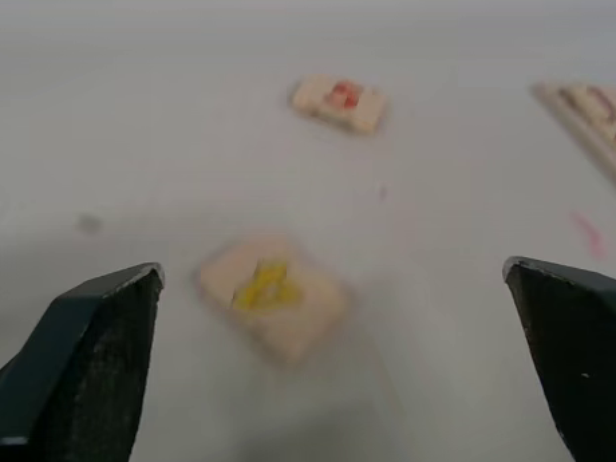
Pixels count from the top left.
Point <20, 352> and the yellow digit at <267, 292> differ in depth, and the closer of them is point <20, 352>.
Checking point <415, 332> against point <604, 224>, the one with less depth is point <415, 332>.
Of point <273, 391> and point <126, 383>, the shallower in depth is point <126, 383>.
Along the camera's viewing axis, point <322, 145> is 19.4 cm out.
Point <336, 422> sits 12.1 cm from the camera.
